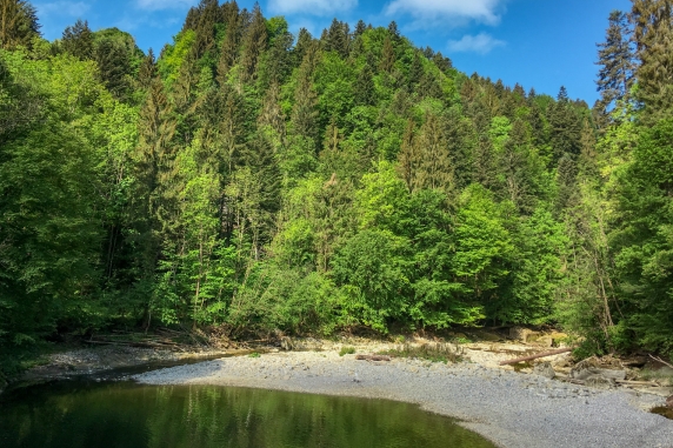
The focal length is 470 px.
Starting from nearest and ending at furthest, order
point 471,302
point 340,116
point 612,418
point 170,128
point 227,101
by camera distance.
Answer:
point 612,418, point 170,128, point 471,302, point 227,101, point 340,116

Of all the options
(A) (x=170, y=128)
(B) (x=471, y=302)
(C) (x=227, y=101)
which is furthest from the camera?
(C) (x=227, y=101)

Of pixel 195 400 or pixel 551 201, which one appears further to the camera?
pixel 551 201

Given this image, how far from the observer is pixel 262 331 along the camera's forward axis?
31.3 m

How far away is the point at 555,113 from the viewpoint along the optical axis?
7777 cm

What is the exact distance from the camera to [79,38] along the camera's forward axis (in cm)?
4904

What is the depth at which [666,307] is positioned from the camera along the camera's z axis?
19789 mm

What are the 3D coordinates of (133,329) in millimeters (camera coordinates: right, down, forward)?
(-11950, 6229, 27669)

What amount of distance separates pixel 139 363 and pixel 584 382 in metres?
20.7

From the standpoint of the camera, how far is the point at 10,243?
601 inches

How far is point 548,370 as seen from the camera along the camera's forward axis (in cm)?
2216

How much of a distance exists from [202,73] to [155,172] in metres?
47.9

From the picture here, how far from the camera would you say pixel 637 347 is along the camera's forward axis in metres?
22.9

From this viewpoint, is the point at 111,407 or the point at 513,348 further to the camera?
the point at 513,348

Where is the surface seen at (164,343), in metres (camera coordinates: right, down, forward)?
(-9.84, 6.85, 26.84)

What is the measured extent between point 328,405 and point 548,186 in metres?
55.0

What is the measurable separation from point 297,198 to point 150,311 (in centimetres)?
1661

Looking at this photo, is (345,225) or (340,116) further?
(340,116)

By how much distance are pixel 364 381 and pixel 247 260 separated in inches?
548

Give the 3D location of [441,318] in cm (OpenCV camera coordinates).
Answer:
(789, 705, 3532)

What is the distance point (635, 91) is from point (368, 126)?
134 feet

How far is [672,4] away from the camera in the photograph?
3084 centimetres

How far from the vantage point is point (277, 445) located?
12.2 meters
